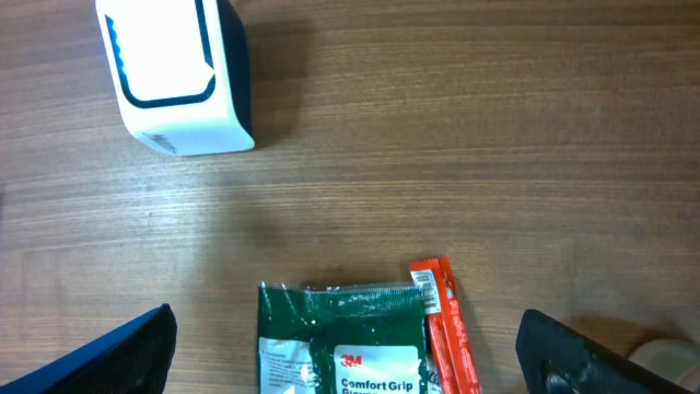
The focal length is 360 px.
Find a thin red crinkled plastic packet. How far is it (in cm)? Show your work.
Location: (431, 271)
Edges: (428, 332), (463, 323)
Size in pixels = sqrt((463 - 428)^2 + (332 - 323)^2) = 36 px
Real size ≈ 2.7 cm
Depth = focal length * real size / size in pixels = 360 * 2.7 / 36 = 27.0 cm
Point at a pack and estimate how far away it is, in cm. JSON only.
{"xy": [341, 334], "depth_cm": 26.1}
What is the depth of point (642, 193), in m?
0.27
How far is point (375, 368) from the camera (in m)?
0.25
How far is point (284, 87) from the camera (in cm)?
31.1
